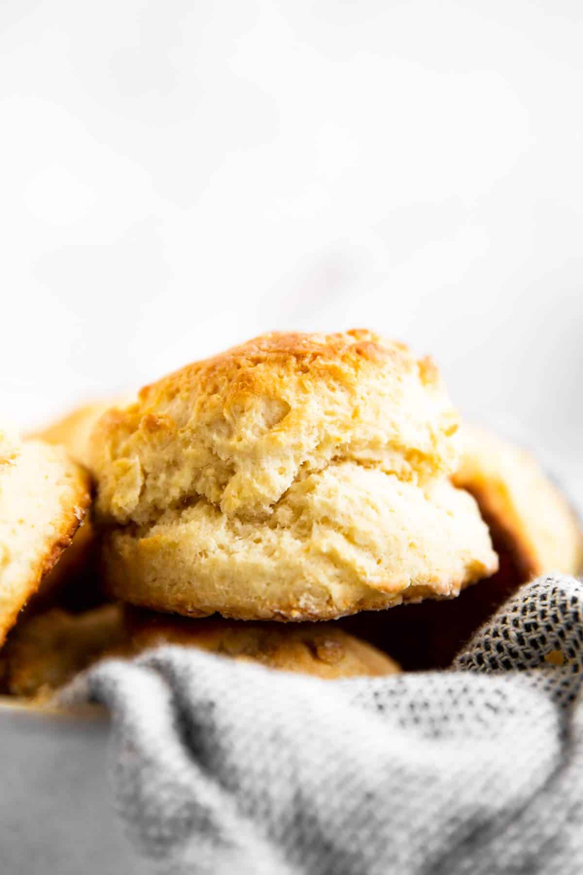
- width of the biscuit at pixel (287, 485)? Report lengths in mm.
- About 63 mm.
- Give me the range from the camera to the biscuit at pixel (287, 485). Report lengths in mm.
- About 238 mm.
